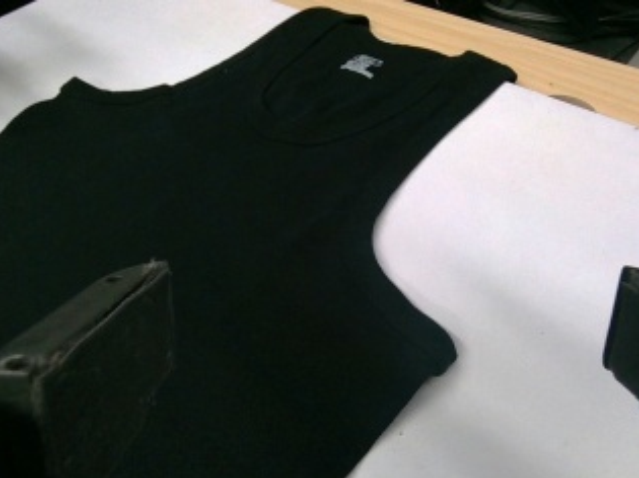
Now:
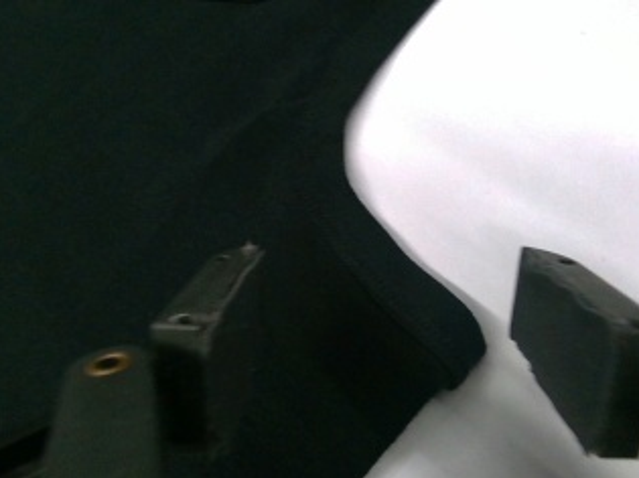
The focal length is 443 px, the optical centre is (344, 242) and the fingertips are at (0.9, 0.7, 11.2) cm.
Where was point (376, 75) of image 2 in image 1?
[390, 198]
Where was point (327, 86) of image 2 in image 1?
[361, 203]
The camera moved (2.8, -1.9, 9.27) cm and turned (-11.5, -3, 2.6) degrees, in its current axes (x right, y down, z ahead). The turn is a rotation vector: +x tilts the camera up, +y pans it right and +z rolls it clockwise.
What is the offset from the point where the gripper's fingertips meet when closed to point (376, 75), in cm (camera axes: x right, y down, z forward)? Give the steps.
In image 1: (390, 198)
Lens distortion: small
Without the rotation = (390, 198) rotated by (11.5, 3, -2.6) degrees = (412, 102)
Shift in x = 412 - 376 = 36 px
Pixels from centre = 412 - 344 = 68 px
Depth = (focal length × move right - pixels from centre × move ahead) / shift = (443 × 2.8 - 68 × 9.27) / 36 = (1240.4 - 630.36) / 36 = 610.04 / 36 = 16.9 cm
Right of the camera = (x - centre x) × depth / focal length = (376 - 344) × 16.9 / 443 = 1.2 cm
Down from the camera = (y - centre y) × depth / focal length = (75 - 242) × 16.9 / 443 = -6.4 cm
Offset = (right, down, depth) - fingertips = (1.2, -6.4, 16.9) - (0.9, 0.7, 11.2) = (0.3, -7.1, 5.7) cm
Between the fingers? no
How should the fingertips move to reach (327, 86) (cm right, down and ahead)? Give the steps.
In image 1: (361, 203)
Lens distortion: small
Without the rotation = (361, 203) rotated by (11.5, 3, -2.6) degrees = (382, 109)
Shift in x = 382 - 327 = 55 px
Pixels from centre = 382 - 344 = 38 px
Depth = (focal length × move right - pixels from centre × move ahead) / shift = (443 × 2.8 - 38 × 9.27) / 55 = (1240.4 - 352.26) / 55 = 888.14 / 55 = 16.1 cm
Right of the camera = (x - centre x) × depth / focal length = (327 - 344) × 16.1 / 443 = -0.6 cm
Down from the camera = (y - centre y) × depth / focal length = (86 - 242) × 16.1 / 443 = -5.7 cm
Offset = (right, down, depth) - fingertips = (-0.6, -5.7, 16.1) - (0.9, 0.7, 11.2) = (-1.5, -6.4, 4.9) cm
Between the fingers? no
